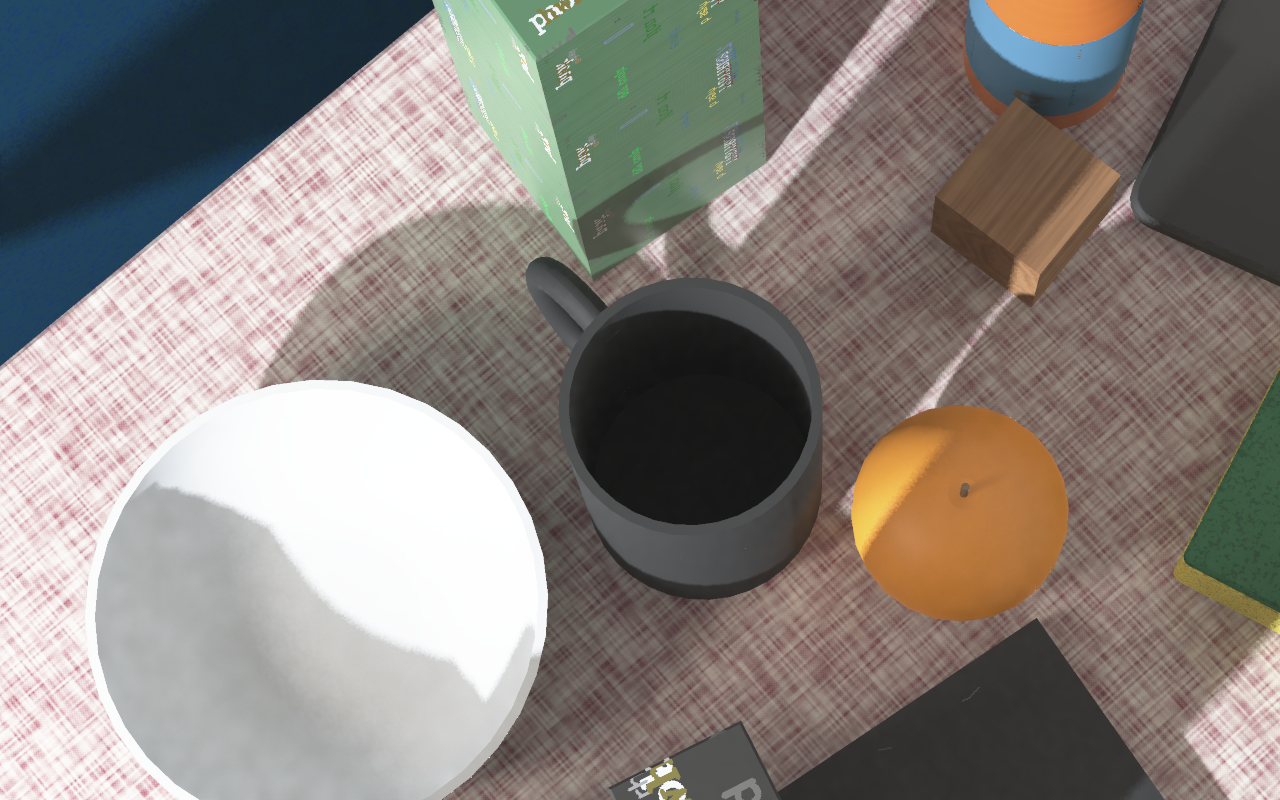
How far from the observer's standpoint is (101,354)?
3.435 ft

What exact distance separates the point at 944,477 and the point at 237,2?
2.724 ft

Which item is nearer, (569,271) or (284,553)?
(569,271)

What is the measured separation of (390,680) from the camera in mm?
1014

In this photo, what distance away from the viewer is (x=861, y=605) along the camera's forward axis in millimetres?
1015

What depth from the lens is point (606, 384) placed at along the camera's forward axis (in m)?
0.98

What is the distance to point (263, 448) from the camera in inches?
39.96

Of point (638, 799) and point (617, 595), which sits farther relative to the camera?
point (617, 595)

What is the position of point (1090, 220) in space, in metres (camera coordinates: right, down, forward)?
(0.142, -0.057, 1.012)

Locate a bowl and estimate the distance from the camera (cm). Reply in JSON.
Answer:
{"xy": [316, 601], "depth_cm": 102.1}

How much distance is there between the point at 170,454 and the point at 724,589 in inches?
6.97

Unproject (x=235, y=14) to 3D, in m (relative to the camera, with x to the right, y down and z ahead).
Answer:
(-0.215, -0.205, 1.708)

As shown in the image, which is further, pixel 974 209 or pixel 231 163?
pixel 231 163

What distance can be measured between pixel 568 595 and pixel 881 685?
0.338 ft

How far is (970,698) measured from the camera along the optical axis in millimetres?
997

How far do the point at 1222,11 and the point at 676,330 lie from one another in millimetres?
219

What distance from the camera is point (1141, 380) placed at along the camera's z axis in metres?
1.03

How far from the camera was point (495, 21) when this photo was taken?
2.793 ft
